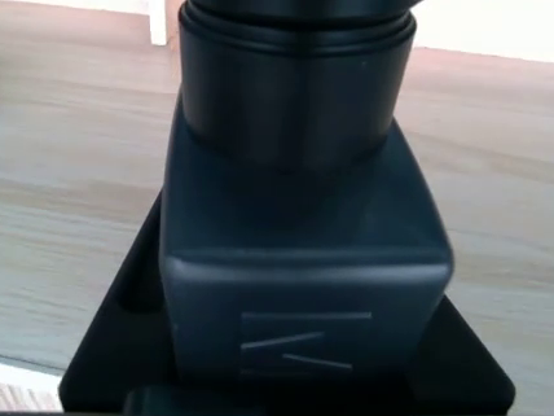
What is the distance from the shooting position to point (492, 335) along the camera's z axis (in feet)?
0.884

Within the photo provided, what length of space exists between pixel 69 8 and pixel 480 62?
554 mm

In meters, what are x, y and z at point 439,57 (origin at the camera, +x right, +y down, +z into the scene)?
(0.198, -0.185, 0.541)

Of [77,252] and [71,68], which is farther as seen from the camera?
[71,68]

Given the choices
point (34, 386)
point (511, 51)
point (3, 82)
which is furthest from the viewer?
point (511, 51)

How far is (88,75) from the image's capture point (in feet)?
1.451

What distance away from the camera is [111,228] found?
30.1 cm

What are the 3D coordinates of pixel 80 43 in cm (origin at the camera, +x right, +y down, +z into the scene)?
(-24.1, -20.2, 49.2)

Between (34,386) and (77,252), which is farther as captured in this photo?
(77,252)

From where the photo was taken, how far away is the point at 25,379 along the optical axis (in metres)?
0.212

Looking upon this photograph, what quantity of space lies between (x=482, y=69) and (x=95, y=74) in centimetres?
45.1

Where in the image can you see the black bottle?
[300,240]

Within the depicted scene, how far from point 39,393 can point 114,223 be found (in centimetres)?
12.8

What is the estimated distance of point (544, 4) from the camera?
0.514 metres

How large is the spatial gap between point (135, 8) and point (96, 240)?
412 mm

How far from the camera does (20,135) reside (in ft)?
1.197

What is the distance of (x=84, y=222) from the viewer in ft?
0.991

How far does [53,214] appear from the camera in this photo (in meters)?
0.303
